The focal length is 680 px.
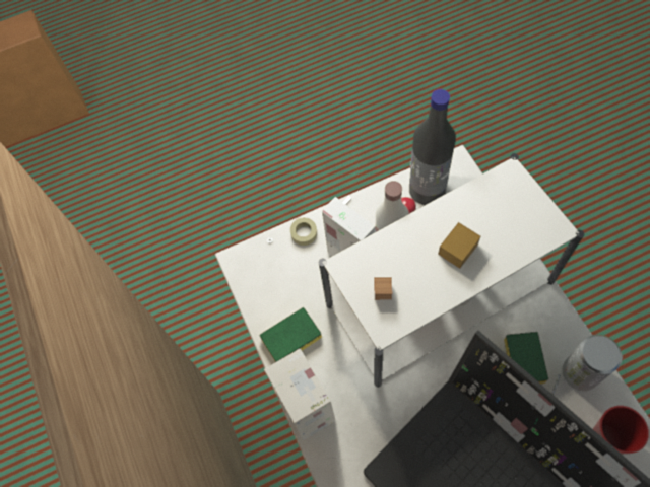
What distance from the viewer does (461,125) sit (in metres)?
2.505

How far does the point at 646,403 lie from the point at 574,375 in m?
1.070

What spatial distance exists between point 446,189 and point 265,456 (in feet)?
3.603

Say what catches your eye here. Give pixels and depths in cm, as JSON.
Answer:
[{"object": "bottle", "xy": [432, 152], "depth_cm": 119.3}, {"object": "cup", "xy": [624, 429], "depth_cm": 112.5}, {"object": "sponge", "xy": [290, 335], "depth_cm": 123.5}]

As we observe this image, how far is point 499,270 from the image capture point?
1.076 meters

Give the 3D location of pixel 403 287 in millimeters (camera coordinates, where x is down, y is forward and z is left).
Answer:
(70, 1074, -125)

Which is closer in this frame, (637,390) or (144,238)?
(637,390)

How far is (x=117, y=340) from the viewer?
103.5 cm

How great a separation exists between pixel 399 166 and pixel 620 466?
1.619 meters

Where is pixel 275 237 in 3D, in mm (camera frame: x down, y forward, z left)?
(-11, 1353, 98)

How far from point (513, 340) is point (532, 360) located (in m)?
0.047

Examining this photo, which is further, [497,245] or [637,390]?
[637,390]

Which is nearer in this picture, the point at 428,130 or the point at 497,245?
the point at 497,245

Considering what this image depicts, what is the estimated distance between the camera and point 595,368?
107.8 centimetres

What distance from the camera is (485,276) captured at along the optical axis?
107.3cm

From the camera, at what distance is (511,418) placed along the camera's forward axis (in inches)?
43.32

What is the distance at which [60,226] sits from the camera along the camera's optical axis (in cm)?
99.7

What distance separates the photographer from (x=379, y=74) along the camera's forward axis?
2631 millimetres
